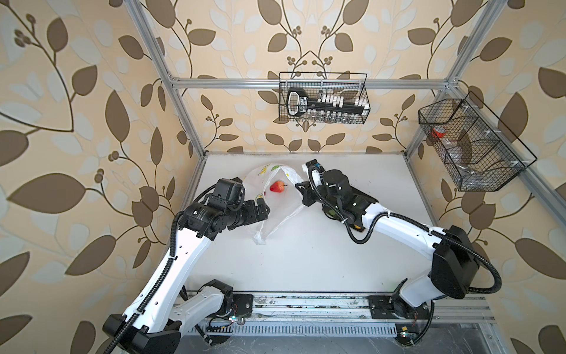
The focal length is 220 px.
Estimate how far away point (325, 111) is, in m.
0.884
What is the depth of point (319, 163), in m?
0.678
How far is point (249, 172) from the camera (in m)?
1.020
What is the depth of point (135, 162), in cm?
76.0
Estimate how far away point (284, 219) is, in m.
0.830
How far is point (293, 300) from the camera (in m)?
0.771
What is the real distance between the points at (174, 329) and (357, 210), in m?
0.490
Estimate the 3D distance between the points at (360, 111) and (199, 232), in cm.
72.9
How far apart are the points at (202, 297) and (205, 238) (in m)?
0.244
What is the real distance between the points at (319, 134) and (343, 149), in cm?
18.8
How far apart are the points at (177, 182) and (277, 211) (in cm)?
49.4
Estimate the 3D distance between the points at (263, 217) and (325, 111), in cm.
50.9
